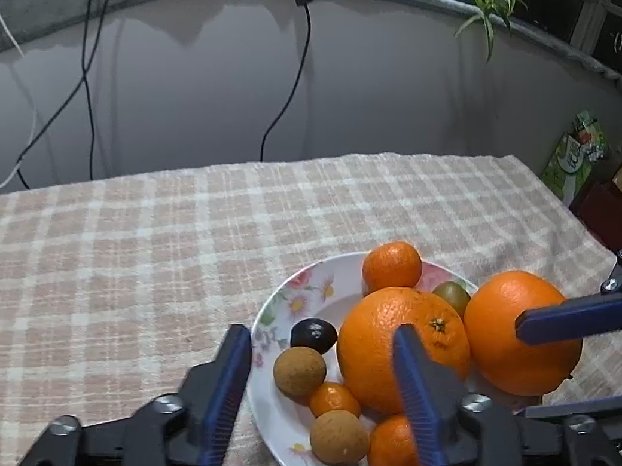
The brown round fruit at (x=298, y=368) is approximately 27 mm in width.
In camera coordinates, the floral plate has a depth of 234 mm.
